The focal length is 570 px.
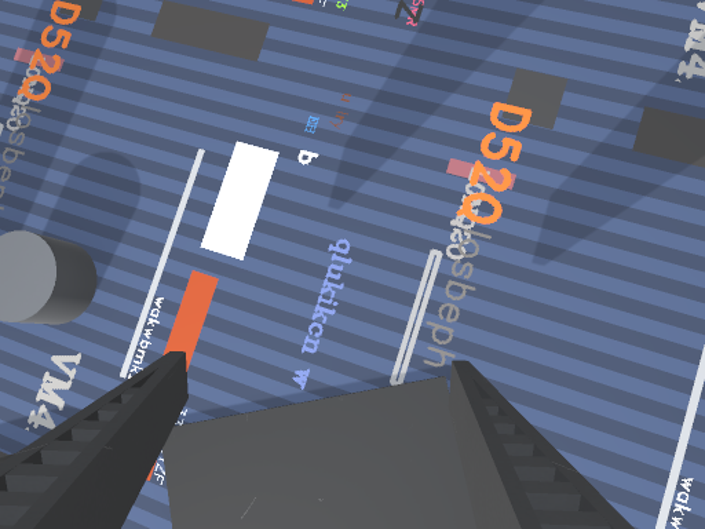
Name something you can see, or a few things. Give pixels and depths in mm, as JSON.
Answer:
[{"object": "cylinder", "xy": [43, 278], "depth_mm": 181}]

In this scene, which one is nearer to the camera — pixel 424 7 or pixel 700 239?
pixel 700 239

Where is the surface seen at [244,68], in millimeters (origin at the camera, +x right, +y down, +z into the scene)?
(-38, -70, 203)

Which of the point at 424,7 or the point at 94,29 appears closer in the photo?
the point at 424,7

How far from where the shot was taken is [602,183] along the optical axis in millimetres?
176

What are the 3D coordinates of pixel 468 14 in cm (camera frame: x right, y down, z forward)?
(3.9, -8.4, 19.1)

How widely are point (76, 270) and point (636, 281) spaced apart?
179mm

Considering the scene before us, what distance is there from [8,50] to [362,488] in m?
0.209

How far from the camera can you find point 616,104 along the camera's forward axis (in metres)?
0.179

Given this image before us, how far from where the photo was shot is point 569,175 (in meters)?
0.178

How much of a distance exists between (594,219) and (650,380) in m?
0.050

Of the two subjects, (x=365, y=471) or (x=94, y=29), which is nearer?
(x=365, y=471)

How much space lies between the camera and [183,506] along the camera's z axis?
0.182 metres

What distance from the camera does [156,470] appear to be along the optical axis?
18.8cm

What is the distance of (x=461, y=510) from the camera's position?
0.168m

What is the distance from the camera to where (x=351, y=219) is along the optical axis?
7.41 inches

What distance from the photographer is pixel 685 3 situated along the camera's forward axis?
0.589 feet

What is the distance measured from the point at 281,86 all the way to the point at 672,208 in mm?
132
